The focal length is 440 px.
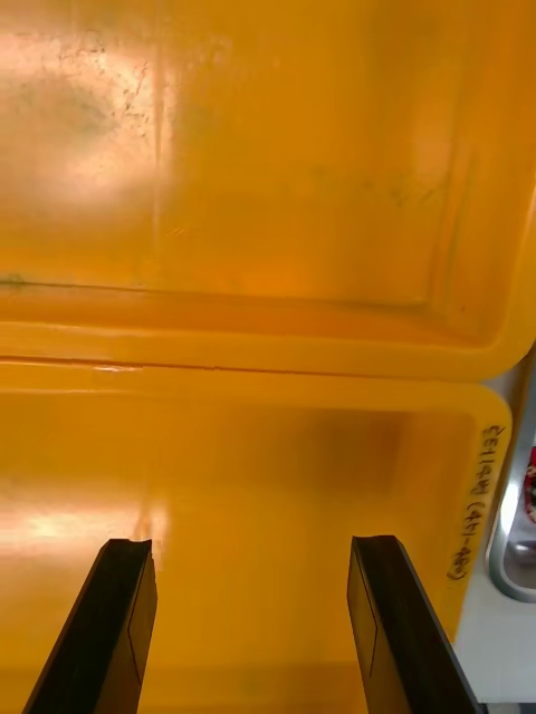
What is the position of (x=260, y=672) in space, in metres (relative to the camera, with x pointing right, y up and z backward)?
(0.002, -0.235, -0.312)

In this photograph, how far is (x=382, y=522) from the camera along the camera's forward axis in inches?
11.15

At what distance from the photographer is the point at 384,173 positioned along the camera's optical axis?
227mm

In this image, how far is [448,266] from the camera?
9.21 inches

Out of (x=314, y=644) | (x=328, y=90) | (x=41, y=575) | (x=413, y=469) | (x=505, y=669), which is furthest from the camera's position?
(x=505, y=669)

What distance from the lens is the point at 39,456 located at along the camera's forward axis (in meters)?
0.26

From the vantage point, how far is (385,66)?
0.699 ft

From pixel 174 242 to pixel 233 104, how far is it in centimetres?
7.4

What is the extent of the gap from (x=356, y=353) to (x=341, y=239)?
0.259 feet

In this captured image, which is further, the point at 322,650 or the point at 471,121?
the point at 322,650

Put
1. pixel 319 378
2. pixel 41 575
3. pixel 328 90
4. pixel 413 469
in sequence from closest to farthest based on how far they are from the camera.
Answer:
1. pixel 319 378
2. pixel 328 90
3. pixel 413 469
4. pixel 41 575

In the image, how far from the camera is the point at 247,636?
30.2 cm

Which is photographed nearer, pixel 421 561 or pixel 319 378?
pixel 319 378

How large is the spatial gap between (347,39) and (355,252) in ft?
0.33

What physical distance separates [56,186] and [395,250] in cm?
17.9

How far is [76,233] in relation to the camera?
225mm

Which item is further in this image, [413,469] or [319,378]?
[413,469]

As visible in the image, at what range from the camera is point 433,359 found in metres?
0.19

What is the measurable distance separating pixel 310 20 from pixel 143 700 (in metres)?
0.44

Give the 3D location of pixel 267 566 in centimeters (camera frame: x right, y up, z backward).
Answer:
(0.7, -14.5, -28.7)

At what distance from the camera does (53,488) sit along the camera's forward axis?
262 mm

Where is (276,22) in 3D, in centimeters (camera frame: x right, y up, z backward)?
(0.9, 15.3, -20.5)

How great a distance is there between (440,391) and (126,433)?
0.17 meters
